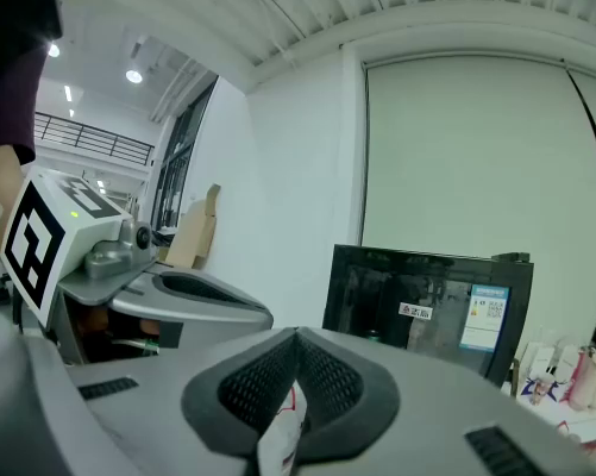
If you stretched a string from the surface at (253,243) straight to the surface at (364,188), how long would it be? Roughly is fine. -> 0.86 m
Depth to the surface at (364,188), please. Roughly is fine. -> 1.03 m
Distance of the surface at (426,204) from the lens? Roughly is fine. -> 0.85 m
